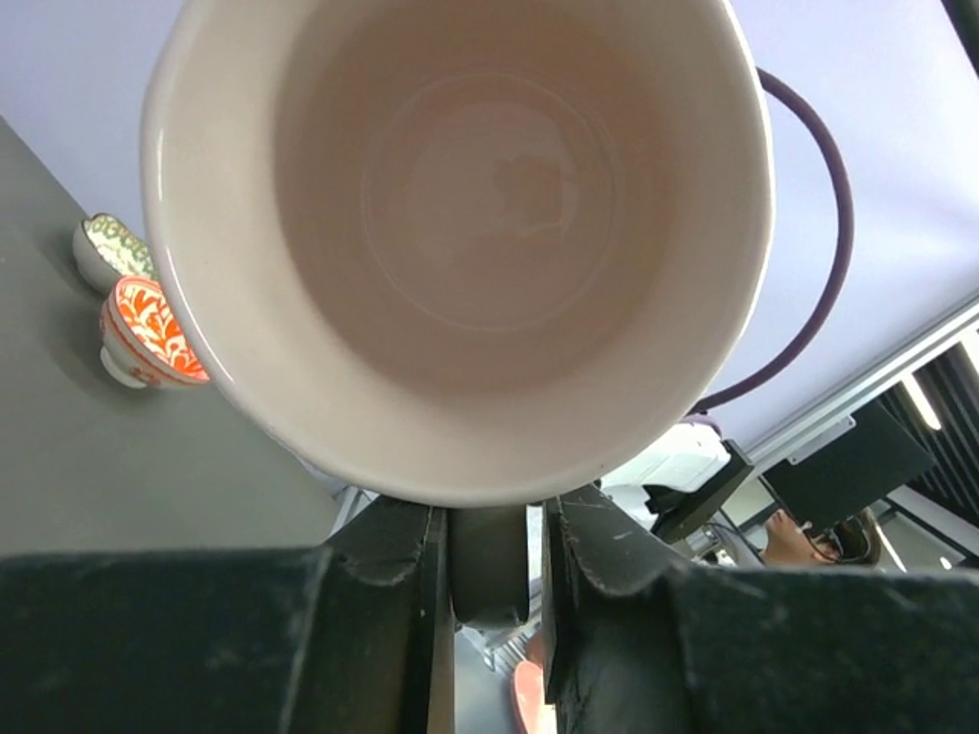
How far off are the gripper fingertips from the mug @ (459, 230)?
[A] 5.5cm
[B] 11.7cm
[C] 2.5cm
A
